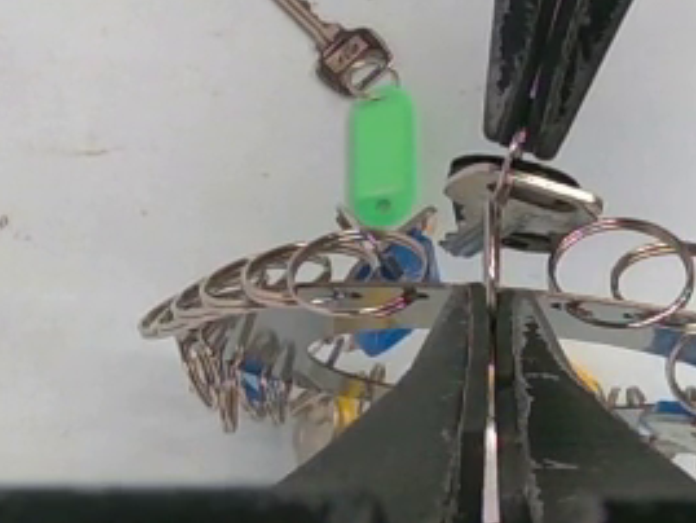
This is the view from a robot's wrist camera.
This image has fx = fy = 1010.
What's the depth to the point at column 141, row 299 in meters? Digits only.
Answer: 0.331
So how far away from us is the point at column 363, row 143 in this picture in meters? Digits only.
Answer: 0.333
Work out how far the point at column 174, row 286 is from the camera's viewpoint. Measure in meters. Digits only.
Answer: 0.331
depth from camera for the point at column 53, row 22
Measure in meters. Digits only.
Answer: 0.368
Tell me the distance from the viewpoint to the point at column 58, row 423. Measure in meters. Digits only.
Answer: 0.322
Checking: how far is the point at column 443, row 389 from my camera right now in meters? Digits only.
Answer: 0.104
